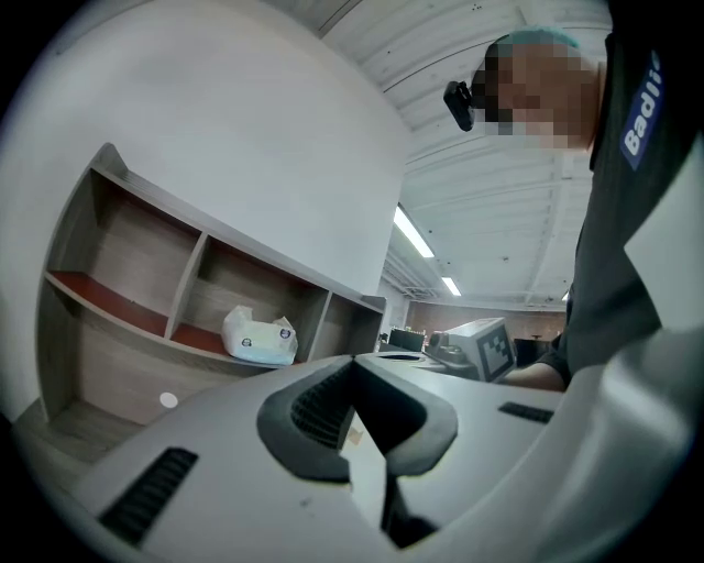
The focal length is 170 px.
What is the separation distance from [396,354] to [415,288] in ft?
16.192

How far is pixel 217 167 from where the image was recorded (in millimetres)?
328

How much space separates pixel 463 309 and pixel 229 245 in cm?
578.2

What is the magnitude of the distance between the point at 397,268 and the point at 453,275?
1437mm

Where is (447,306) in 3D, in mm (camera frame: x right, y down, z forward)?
(3073, 880, 4944)

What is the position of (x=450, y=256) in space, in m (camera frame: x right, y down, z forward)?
(1.992, -0.460, 3.085)

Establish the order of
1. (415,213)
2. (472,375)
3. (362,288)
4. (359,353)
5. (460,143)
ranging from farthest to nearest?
(415,213) → (460,143) → (362,288) → (359,353) → (472,375)

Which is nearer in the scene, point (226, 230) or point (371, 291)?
point (226, 230)

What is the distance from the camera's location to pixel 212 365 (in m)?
0.328

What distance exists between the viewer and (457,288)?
358.8 centimetres

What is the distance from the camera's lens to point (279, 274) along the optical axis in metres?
0.421

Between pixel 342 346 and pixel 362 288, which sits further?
pixel 362 288

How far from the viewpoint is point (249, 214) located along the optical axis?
1.319 ft

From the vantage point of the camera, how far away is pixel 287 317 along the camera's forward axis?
1.580 feet

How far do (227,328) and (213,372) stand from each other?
0.179 m

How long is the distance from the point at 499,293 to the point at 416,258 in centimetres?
276.0

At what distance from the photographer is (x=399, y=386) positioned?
70mm

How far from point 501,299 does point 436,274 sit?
2351 mm

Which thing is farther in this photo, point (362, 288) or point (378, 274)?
point (378, 274)

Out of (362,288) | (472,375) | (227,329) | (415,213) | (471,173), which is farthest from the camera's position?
(415,213)

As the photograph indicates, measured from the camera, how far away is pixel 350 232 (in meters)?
0.666

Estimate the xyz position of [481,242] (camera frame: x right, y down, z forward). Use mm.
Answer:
(2167, -622, 2358)

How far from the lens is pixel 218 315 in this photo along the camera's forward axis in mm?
351
